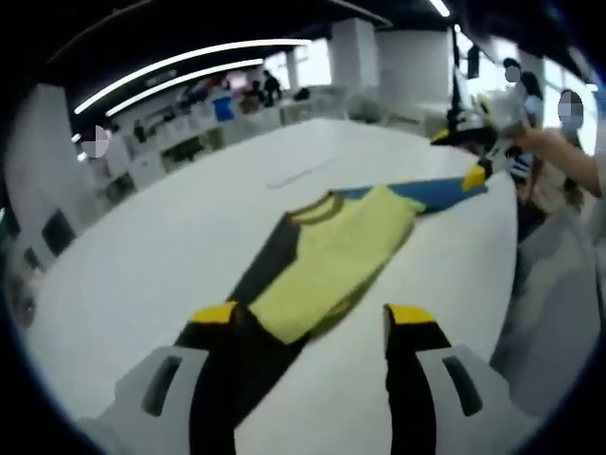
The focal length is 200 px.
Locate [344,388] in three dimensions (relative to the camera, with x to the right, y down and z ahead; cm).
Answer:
(3.7, 18.0, 16.2)

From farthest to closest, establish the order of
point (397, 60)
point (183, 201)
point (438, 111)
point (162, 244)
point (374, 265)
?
point (397, 60) → point (438, 111) → point (183, 201) → point (162, 244) → point (374, 265)

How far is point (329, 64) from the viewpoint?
3.682 metres

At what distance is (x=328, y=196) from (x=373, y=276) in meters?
0.224

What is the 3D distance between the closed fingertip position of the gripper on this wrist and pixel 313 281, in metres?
0.157

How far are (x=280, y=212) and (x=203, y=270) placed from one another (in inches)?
7.86

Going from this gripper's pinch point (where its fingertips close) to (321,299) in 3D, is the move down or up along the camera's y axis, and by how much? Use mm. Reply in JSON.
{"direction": "down", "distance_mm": 43}

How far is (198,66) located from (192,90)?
80.1cm

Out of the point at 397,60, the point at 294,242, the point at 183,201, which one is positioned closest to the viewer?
the point at 294,242

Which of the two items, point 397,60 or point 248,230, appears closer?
point 248,230

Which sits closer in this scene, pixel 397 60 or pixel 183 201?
pixel 183 201

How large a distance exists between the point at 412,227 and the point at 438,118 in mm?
2159

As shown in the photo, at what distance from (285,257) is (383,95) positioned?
492.9 centimetres

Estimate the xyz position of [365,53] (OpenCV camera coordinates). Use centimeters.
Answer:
(113.0, -348.2, 295.2)

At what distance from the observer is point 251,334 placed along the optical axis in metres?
0.223

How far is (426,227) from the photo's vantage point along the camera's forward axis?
338 mm

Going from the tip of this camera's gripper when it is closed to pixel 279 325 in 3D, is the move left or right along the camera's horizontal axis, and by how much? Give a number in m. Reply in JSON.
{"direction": "left", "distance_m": 0.032}

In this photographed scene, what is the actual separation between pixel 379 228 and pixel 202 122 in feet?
7.664

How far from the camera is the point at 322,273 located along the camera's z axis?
0.948ft

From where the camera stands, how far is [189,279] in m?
0.301

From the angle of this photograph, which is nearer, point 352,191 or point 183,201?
point 352,191

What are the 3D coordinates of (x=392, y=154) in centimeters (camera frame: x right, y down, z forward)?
(28.5, -23.7, 62.9)

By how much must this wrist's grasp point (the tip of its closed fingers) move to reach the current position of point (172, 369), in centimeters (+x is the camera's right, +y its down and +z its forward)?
(-4.6, 0.1, -8.0)

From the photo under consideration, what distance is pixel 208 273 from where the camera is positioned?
31.0 cm

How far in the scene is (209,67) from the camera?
396.4 cm

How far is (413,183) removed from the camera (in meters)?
0.463

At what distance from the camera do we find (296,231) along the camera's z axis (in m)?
0.366
